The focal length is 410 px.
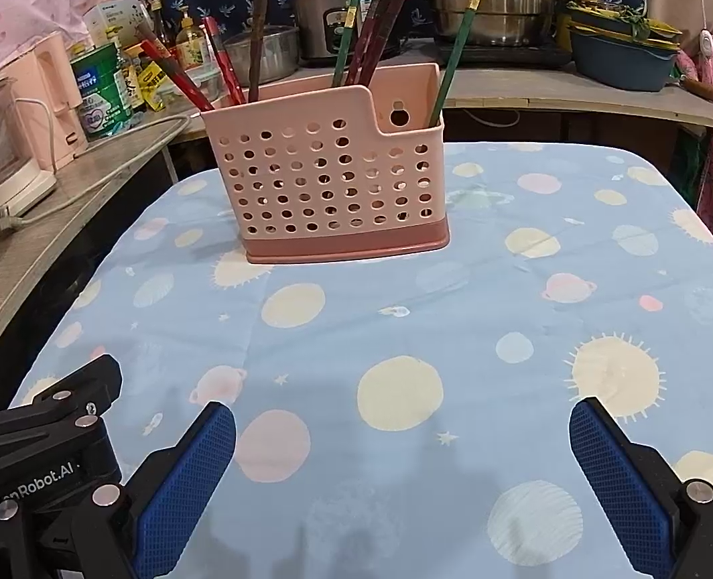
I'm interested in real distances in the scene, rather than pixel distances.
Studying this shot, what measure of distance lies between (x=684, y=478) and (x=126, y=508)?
0.250 m

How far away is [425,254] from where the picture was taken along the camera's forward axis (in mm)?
338

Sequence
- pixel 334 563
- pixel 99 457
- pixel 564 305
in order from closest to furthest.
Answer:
pixel 99 457, pixel 334 563, pixel 564 305

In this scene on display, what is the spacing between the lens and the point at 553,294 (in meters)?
0.280

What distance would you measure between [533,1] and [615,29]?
18.0 cm

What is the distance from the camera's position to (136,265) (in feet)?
1.343

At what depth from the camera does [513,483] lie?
188mm

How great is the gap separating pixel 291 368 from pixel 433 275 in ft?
0.422

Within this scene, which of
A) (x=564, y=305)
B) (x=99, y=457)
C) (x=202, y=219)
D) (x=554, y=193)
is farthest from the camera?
(x=202, y=219)

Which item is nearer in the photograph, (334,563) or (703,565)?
(703,565)

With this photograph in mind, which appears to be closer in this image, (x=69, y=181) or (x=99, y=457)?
(x=99, y=457)

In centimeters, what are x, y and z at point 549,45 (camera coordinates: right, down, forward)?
(38.6, -51.2, 68.5)

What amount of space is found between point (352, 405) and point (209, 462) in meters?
0.154

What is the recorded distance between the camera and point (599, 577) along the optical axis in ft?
0.449

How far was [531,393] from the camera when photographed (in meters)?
0.225

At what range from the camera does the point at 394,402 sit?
24.0cm

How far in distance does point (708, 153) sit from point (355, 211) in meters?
0.827

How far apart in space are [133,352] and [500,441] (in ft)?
0.942

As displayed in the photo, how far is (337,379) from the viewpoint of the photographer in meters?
0.260

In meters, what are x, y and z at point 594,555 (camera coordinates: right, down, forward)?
(0.111, 0.131, 0.146)

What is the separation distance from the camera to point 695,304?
241 millimetres

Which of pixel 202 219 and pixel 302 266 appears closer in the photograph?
pixel 302 266

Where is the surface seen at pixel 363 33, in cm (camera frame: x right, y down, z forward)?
(0.0, -16.9, 23.8)
